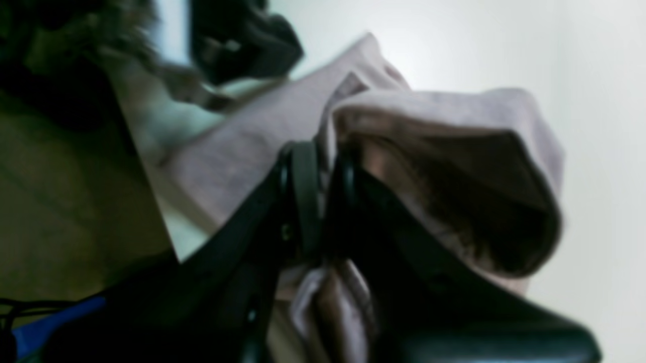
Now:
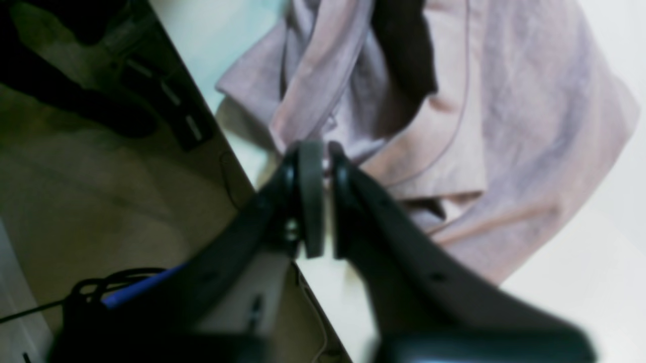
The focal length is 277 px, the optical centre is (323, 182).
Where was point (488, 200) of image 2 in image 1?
hidden
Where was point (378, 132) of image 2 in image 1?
hidden
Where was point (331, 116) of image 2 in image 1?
hidden
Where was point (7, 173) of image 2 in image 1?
out of view
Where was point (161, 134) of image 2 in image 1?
[106, 134]
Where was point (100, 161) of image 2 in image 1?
[27, 150]
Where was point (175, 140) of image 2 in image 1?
[121, 143]
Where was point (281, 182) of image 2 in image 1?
on the gripper
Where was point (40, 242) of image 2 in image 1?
out of view
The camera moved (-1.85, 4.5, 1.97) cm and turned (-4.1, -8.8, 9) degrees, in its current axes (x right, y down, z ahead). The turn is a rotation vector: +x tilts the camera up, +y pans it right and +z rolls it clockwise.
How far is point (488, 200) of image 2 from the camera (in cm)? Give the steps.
In image 1: hidden, so can't triangulate
Depth ≈ 15.1 cm
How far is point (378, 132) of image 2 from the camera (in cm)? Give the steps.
In image 1: hidden, so can't triangulate
Depth ≈ 17.2 cm
